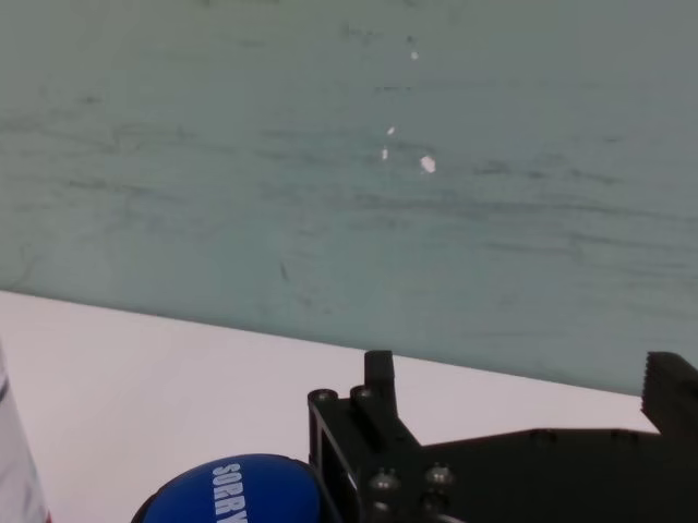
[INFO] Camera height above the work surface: 20.4 centimetres.
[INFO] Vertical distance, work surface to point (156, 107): 15.5 centimetres.
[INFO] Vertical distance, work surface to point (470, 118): 14.8 centimetres.
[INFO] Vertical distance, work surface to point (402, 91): 16.3 centimetres.
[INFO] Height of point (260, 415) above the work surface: 0.0 centimetres.
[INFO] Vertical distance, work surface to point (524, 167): 12.2 centimetres.
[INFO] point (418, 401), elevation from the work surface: 0.0 centimetres.
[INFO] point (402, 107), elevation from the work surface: 15.4 centimetres.
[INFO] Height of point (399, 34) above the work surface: 19.2 centimetres.
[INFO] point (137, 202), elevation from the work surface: 8.8 centimetres.
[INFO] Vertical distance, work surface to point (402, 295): 4.1 centimetres.
